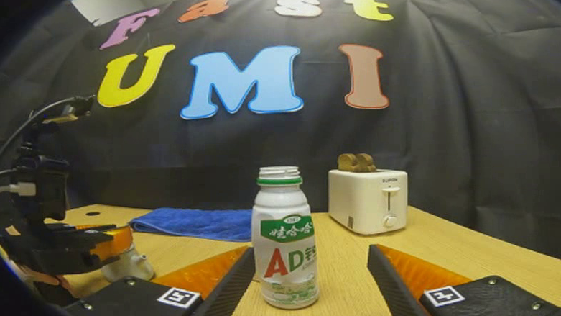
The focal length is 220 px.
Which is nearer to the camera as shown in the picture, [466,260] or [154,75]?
[466,260]

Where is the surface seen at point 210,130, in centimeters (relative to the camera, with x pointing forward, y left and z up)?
(58.4, 19.8, 9.0)

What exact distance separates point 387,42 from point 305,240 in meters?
0.748

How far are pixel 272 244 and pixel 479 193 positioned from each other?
75.4 cm

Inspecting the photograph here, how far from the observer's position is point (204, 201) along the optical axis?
595 mm

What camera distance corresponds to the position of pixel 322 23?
56.6 centimetres

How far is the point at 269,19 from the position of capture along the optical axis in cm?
56.5

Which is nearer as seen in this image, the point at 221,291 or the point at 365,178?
the point at 221,291

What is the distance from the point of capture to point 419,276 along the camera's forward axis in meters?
0.079

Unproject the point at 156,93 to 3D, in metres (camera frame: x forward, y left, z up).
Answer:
(0.577, 0.403, 0.247)

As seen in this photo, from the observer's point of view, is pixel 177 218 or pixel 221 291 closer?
pixel 221 291

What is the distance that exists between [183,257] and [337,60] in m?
0.678

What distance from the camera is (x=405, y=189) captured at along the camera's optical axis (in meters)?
0.391

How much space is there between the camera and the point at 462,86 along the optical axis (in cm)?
51.6

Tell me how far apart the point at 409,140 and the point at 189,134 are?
65.6 centimetres

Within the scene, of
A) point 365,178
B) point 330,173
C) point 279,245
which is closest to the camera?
point 279,245

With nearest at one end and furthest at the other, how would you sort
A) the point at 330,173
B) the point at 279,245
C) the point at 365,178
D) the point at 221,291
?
the point at 221,291 < the point at 279,245 < the point at 365,178 < the point at 330,173

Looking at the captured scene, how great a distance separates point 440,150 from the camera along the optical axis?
0.560 m

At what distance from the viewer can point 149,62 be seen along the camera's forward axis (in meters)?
0.577

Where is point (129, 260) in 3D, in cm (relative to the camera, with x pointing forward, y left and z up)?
(17.9, 18.9, -13.0)

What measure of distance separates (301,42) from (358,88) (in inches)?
9.51

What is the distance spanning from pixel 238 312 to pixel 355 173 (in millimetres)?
355

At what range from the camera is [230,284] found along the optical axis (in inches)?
3.58
